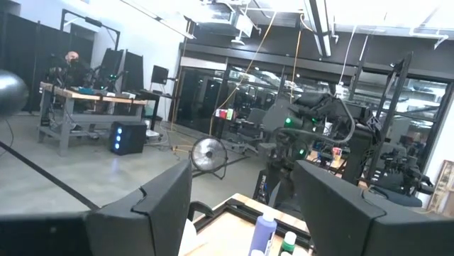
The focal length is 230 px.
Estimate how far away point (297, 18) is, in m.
4.612
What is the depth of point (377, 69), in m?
4.239
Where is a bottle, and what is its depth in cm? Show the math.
Position in the image: (265, 224)
Edge pixels: (254, 232), (273, 237)
Size in the image = √((273 - 254)² + (237 - 232)²) = 20 px
Physical size ≈ 4.7 cm
Depth = focal length × physical size / size in the image = 230 × 4.7 / 20 = 54.0 cm
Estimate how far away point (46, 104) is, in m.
3.321
